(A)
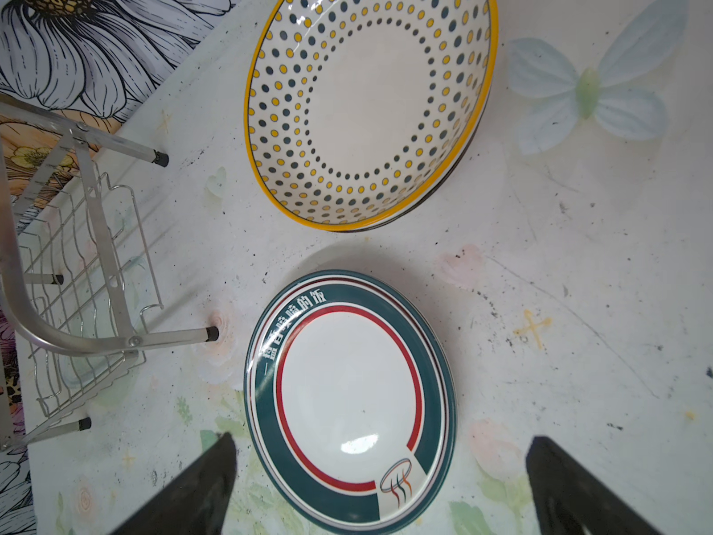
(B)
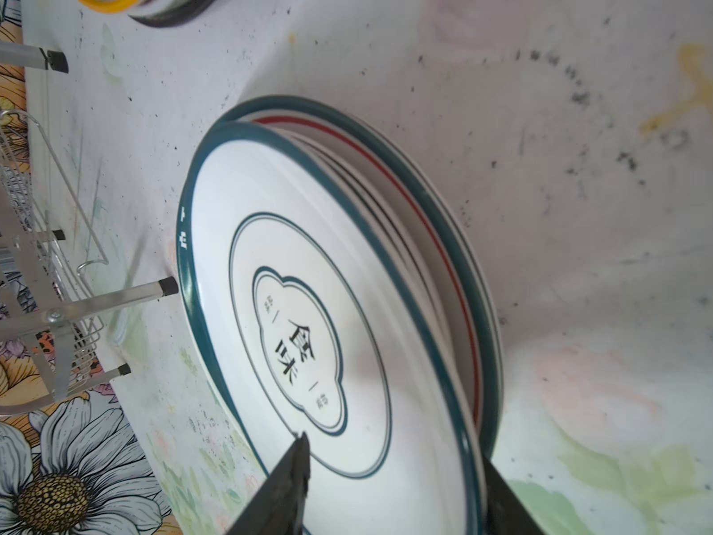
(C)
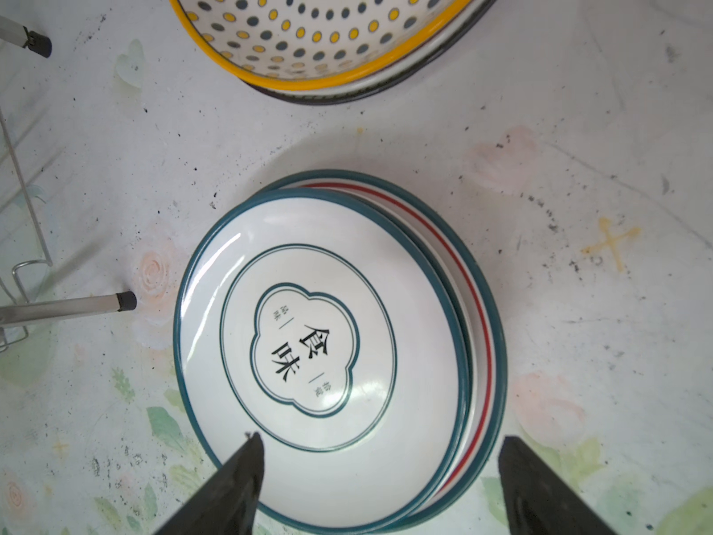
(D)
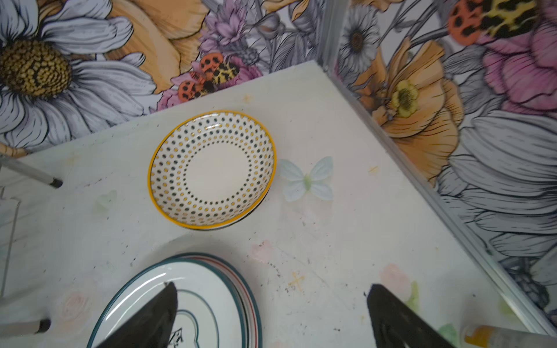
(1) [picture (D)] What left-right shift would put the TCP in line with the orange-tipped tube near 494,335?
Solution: Something like 0.253 metres to the right.
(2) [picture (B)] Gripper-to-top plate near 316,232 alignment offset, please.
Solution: Jog 0.021 metres to the left and 0.057 metres up.
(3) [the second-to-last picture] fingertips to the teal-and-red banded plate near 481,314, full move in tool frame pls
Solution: You'd move 0.048 metres to the right, 0.012 metres up and 0.057 metres forward.
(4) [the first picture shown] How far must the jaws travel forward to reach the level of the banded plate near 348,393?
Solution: That'd be 0.134 metres.
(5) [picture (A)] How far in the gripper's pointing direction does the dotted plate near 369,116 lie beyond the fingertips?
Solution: Close to 0.209 metres.
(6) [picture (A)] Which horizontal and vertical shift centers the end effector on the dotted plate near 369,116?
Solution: 0.007 metres to the left and 0.091 metres up, then it's aligned.
